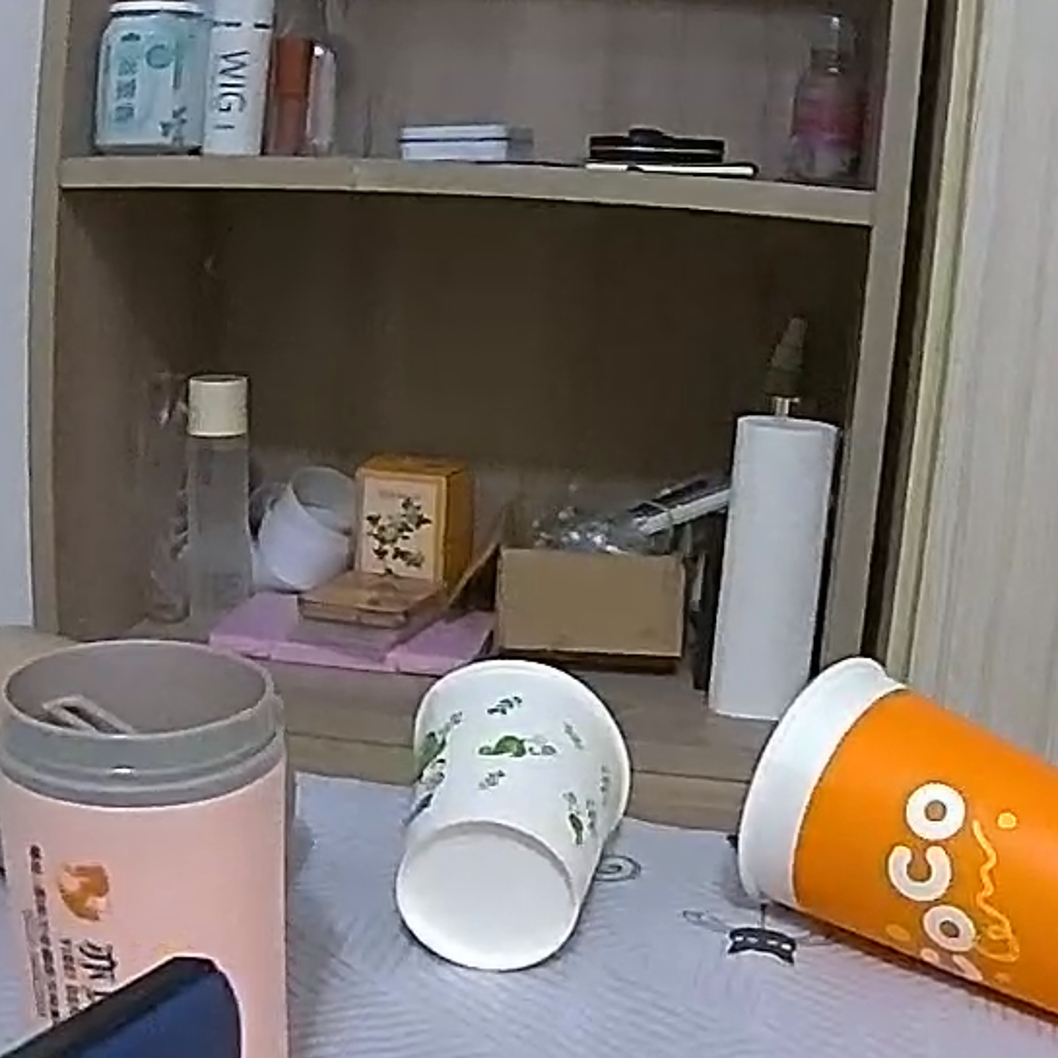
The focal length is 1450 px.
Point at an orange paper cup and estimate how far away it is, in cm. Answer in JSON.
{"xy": [915, 833], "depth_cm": 40.5}
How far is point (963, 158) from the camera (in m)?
0.659
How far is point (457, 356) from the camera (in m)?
1.036
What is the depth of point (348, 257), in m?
1.014
